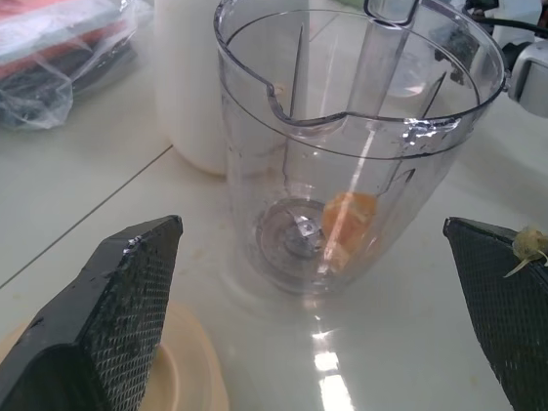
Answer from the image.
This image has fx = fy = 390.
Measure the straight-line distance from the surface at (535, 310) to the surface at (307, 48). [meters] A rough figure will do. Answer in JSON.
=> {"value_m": 0.20}
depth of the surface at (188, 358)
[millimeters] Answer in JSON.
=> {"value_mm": 221}
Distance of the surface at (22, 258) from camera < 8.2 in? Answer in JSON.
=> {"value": false}
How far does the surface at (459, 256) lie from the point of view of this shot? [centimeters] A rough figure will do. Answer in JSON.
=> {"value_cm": 9}
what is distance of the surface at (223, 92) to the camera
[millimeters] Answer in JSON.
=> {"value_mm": 156}
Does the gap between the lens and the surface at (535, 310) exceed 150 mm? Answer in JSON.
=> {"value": false}
